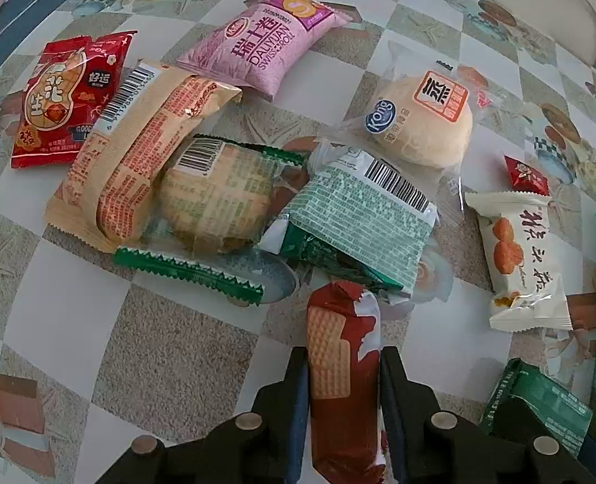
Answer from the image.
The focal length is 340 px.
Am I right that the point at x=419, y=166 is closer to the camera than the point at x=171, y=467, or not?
No.

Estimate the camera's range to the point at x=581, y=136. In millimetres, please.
236mm.

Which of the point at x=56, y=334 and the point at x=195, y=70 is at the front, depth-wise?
The point at x=56, y=334.

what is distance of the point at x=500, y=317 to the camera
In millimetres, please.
149mm.

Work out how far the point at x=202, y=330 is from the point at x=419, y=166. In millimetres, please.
132mm.

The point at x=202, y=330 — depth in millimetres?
146mm.

